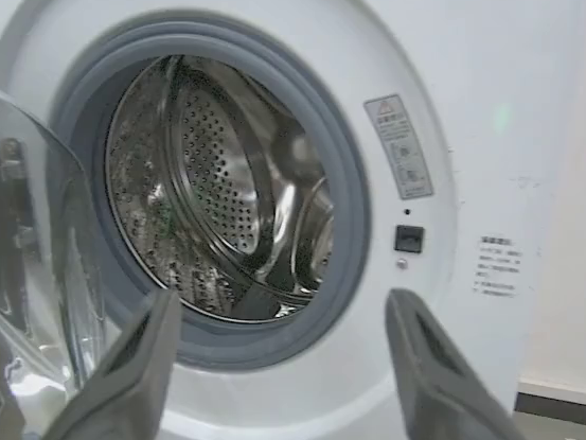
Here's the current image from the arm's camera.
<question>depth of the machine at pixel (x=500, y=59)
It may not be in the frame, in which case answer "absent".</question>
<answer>Approximately 35.4 centimetres</answer>
